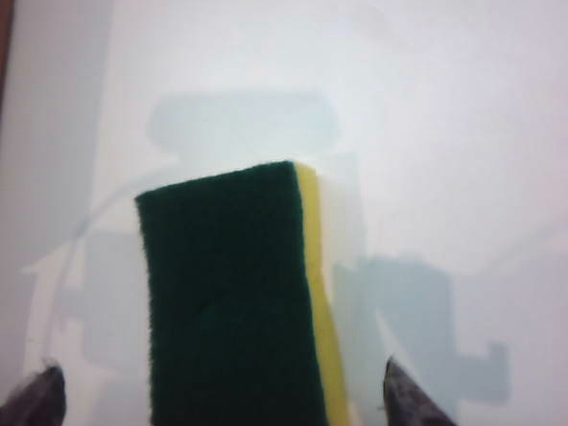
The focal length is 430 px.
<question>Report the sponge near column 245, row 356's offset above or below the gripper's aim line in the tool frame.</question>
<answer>4.9 centimetres down</answer>
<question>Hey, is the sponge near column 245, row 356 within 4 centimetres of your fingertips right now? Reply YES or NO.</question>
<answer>NO</answer>
